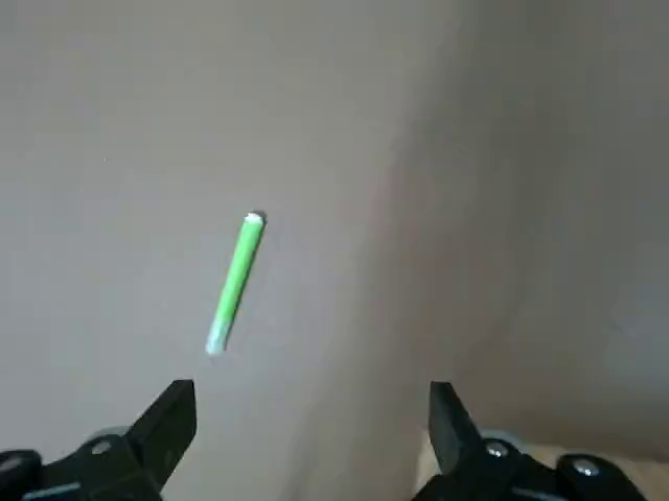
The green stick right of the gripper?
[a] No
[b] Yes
a

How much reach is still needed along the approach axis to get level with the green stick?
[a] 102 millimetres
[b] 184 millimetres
b

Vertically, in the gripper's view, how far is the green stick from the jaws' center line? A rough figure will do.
6 millimetres up.

